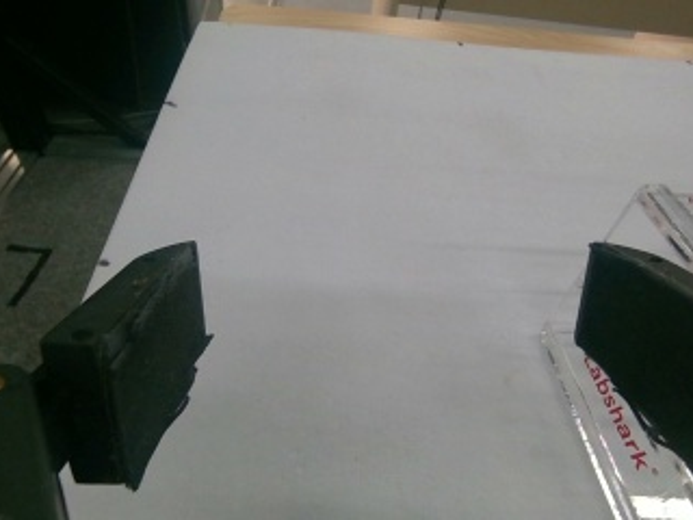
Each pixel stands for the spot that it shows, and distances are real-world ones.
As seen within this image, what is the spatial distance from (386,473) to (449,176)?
0.520ft

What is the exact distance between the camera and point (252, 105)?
27.8 cm

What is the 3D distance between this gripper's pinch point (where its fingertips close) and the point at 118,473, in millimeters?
67

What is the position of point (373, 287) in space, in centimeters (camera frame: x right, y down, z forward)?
(1.1, 1.1, 19.2)

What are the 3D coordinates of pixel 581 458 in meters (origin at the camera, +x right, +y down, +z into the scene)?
(0.076, 0.064, 0.152)

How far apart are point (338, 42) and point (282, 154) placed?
6.04 inches

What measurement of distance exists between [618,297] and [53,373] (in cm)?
9.9

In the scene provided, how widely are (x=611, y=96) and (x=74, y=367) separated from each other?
384 millimetres

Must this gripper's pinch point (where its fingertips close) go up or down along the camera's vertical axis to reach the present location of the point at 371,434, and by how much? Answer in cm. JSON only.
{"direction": "down", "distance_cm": 5.4}

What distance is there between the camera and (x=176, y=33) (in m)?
1.249

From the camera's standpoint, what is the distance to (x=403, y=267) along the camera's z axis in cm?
20.1

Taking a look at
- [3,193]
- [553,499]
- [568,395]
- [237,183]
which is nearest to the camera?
[553,499]

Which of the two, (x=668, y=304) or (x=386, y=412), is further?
(x=386, y=412)

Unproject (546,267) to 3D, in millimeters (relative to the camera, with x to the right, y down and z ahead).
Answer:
(89, 3, 211)

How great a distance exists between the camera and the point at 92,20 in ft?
3.611

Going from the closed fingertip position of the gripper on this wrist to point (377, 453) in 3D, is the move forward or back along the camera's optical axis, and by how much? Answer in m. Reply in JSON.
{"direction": "forward", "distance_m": 0.034}

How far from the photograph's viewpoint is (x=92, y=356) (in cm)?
6.2

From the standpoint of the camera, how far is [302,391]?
0.157 m

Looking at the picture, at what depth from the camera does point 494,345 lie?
0.179 m

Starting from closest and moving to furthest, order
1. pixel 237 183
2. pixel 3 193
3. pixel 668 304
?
1. pixel 668 304
2. pixel 237 183
3. pixel 3 193

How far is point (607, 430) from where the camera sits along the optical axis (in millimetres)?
158

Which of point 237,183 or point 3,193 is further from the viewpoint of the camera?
point 3,193

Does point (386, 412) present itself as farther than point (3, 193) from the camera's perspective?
No

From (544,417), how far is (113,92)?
1390 mm

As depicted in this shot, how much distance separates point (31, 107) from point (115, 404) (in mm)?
1483

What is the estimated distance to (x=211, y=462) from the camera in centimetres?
13.8

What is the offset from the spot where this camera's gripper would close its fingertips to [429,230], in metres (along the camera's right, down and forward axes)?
(0.030, -0.015, 0.107)
